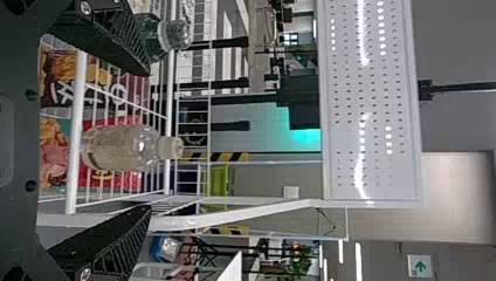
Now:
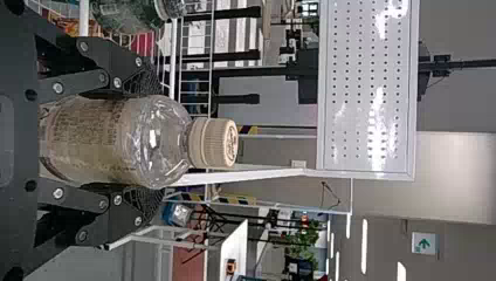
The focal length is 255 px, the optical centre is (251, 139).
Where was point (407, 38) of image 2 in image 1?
[403, 65]
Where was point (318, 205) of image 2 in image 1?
[313, 232]
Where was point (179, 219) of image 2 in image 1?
[168, 254]
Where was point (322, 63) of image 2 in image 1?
[323, 92]
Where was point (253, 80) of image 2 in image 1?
[243, 107]
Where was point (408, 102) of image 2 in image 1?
[411, 127]
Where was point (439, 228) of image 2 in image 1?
[434, 250]
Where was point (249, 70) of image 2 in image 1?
[239, 98]
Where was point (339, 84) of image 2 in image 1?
[342, 112]
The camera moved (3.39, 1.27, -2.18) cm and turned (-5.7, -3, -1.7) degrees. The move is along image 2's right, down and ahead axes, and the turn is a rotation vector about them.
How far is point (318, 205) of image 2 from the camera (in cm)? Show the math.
Match in image 1: (313, 232)
Lens distortion: small
Without the rotation = (313, 232) rotated by (5.7, 3, 1.7) degrees = (323, 207)
Parallax in x = 323 - 318 = 5 px, too small to triangulate
Estimated depth ≈ 208.8 cm
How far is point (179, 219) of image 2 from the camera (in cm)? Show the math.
Match in image 1: (168, 254)
Lens distortion: small
Without the rotation = (168, 254) rotated by (5.7, 3, 1.7) degrees = (183, 221)
Parallax in x = 183 - 179 = 4 px, too small to triangulate
Estimated depth ≈ 221.4 cm
